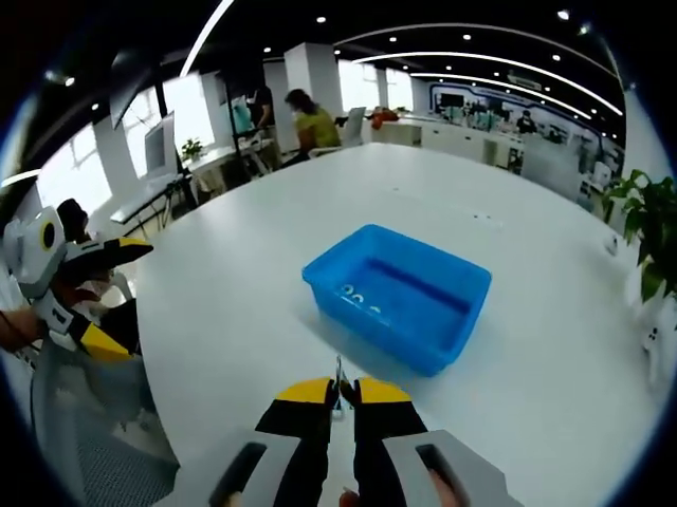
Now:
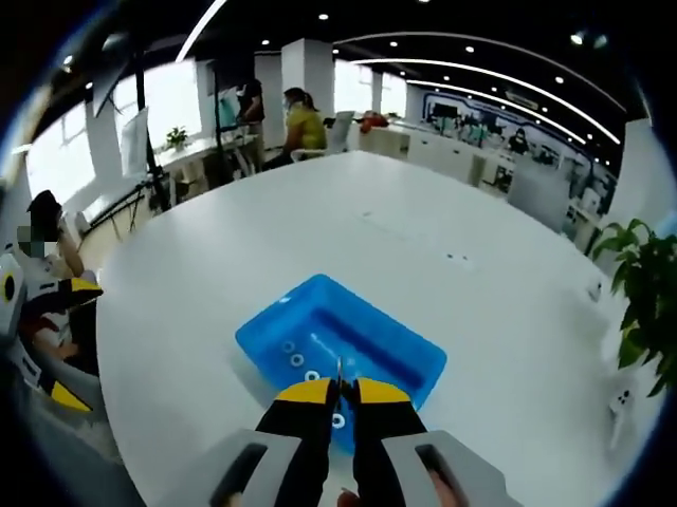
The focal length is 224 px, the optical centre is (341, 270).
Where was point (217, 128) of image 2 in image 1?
[234, 134]
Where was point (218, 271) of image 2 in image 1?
[266, 242]
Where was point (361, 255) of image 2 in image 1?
[397, 219]
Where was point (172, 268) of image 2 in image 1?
[218, 246]
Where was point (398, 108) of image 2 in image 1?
[405, 102]
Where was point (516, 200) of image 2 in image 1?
[530, 175]
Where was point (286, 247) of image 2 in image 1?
[328, 218]
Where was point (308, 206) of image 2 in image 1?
[340, 187]
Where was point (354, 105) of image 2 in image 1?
[362, 102]
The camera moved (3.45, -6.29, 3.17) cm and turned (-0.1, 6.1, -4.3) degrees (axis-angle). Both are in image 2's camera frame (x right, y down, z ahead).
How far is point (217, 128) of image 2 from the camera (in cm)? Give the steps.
Same point in image 1: (234, 134)
Lens distortion: too large to triangulate
Estimated depth ≈ 120.2 cm
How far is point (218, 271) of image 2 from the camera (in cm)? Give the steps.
Same point in image 1: (266, 242)
Lens distortion: too large to triangulate
Estimated depth ≈ 32.5 cm
